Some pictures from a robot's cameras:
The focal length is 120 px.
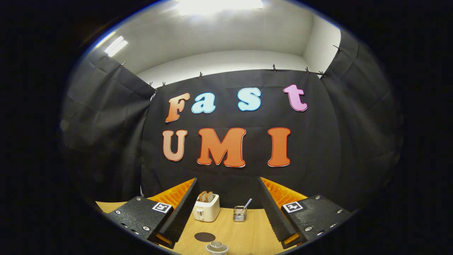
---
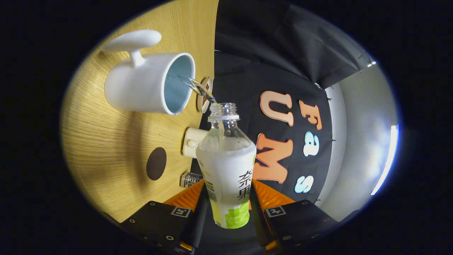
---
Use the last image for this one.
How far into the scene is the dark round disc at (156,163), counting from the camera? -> It's about 0.219m away.
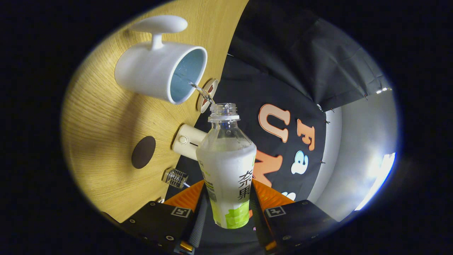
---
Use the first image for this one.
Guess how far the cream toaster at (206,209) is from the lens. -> Around 0.438m.
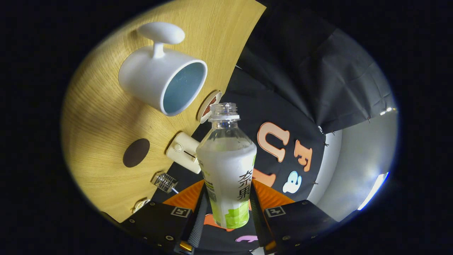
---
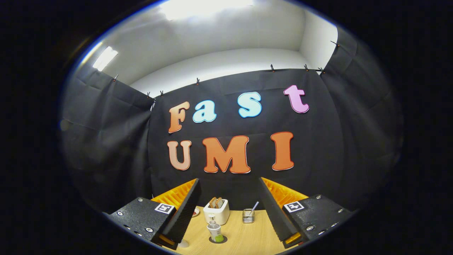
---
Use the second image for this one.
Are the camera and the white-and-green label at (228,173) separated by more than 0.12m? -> No
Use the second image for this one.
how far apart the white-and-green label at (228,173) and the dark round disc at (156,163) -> It's about 0.214m.
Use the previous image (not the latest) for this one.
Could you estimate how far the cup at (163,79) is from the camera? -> About 0.066m.
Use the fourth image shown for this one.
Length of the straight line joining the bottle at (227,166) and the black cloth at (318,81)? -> I get 1.048m.
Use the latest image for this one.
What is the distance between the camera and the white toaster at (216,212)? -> I'd estimate 0.477m.
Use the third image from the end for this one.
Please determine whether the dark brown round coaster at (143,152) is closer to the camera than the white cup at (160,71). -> No
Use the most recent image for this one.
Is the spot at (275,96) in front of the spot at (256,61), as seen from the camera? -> Yes
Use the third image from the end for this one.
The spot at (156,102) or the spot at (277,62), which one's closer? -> Looks like the spot at (156,102).
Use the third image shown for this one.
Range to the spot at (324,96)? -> I'd estimate 0.866m.
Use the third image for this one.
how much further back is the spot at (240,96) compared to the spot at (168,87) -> Roughly 0.710m farther from the camera.
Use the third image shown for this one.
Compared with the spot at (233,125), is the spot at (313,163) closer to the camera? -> No
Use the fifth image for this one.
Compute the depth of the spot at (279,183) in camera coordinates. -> Roughly 0.632m from the viewpoint.
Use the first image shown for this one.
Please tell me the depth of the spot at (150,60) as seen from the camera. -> Roughly 1.520m from the viewpoint.
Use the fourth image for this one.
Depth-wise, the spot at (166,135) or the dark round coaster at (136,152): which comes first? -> The nearer one is the dark round coaster at (136,152).
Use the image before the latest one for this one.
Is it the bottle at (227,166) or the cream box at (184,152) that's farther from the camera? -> That's the cream box.
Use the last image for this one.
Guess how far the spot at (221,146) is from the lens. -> It's about 0.786m away.
